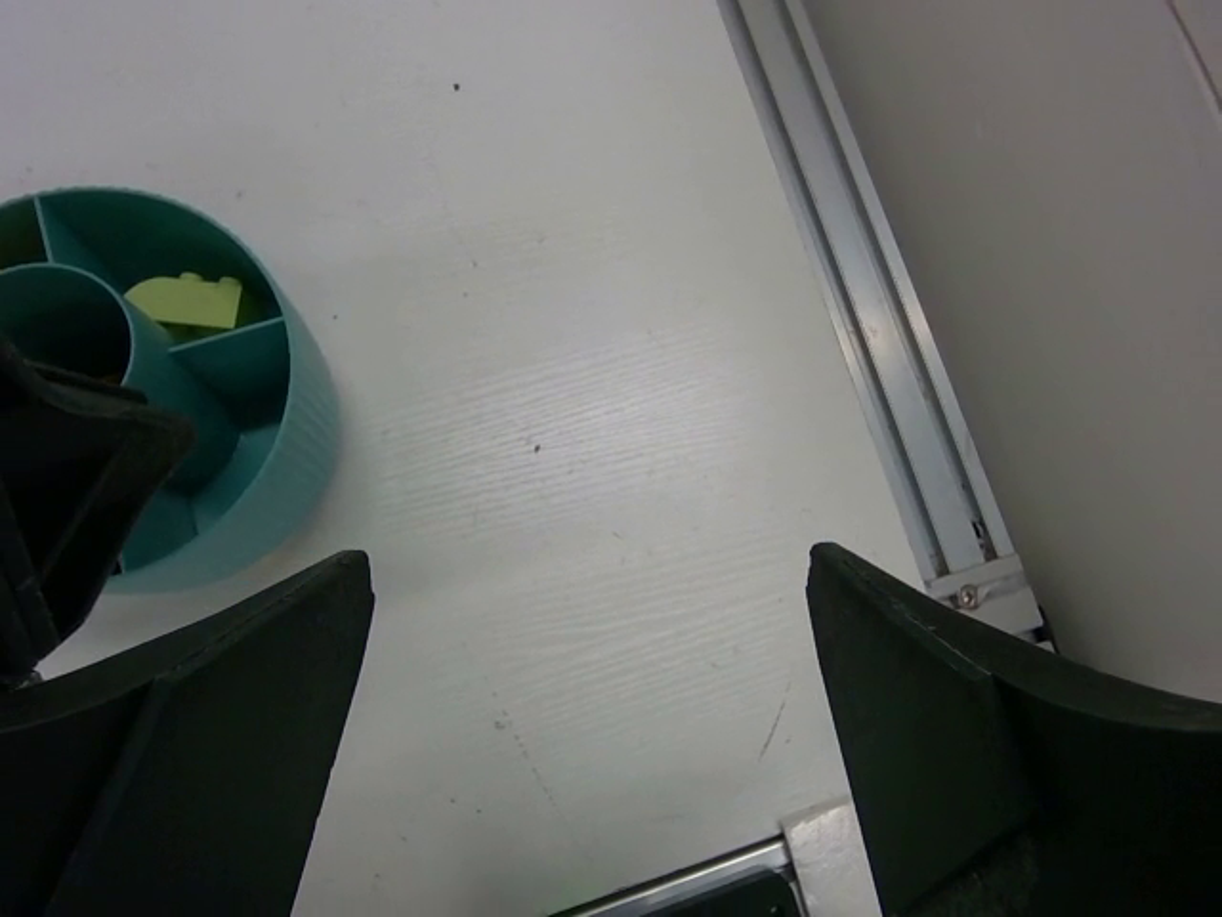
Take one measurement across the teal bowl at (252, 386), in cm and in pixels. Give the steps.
Physical span ≈ 15.2 cm
Opposite edges: (95, 188), (252, 561)
Apparent span = √((252 - 95)² + (561 - 188)²) = 405 px
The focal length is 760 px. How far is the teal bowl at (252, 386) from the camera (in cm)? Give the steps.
Distance from the camera = focal length · physical span / apparent span = 760 · 15.2 / 405 = 28.5 cm
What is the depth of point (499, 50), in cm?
41.6
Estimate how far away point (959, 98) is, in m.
0.391
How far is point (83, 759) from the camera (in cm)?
6.9
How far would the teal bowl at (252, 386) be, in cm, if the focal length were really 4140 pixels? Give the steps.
Distance from the camera = focal length · physical span / apparent span = 4140 · 15.2 / 405 = 155.4 cm
